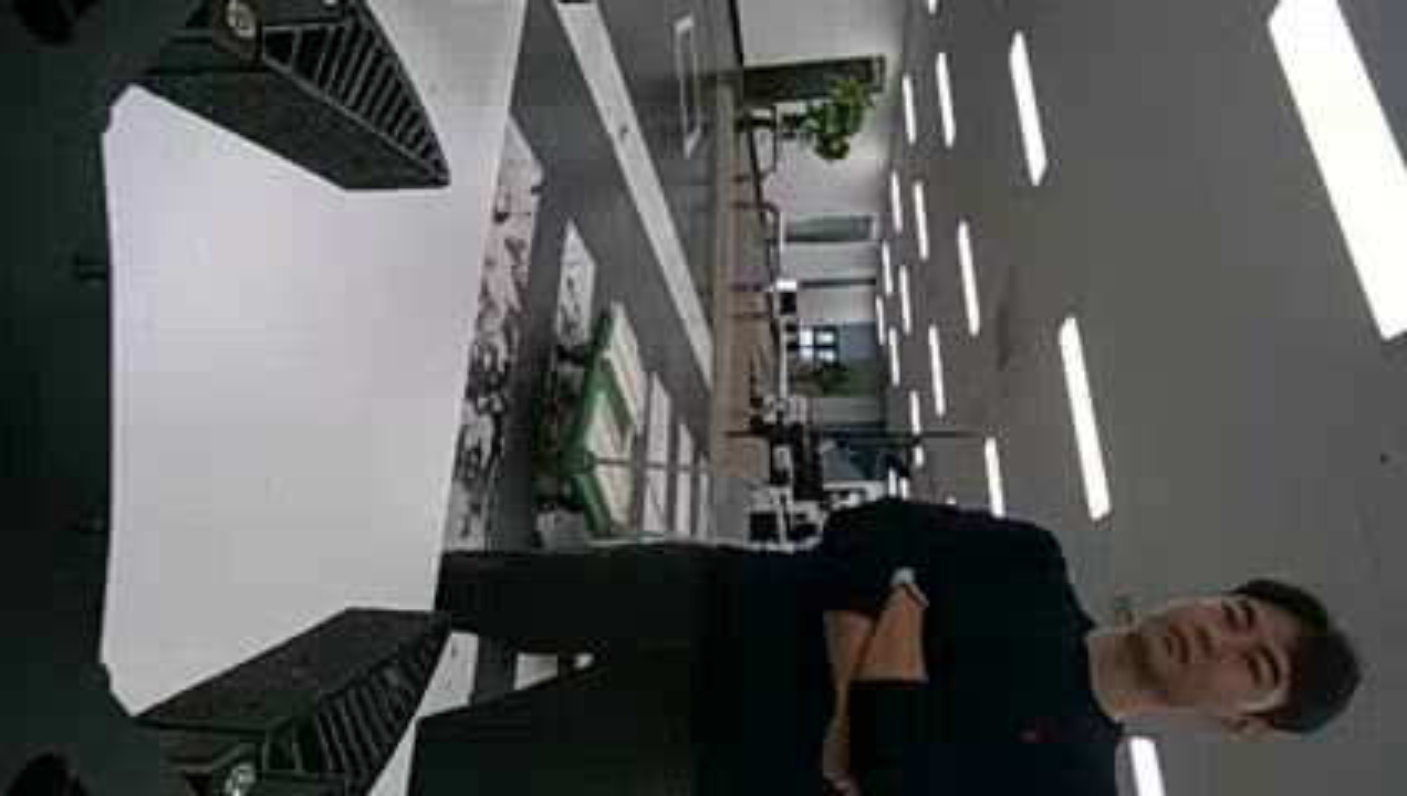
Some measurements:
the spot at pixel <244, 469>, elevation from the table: 0.000 metres
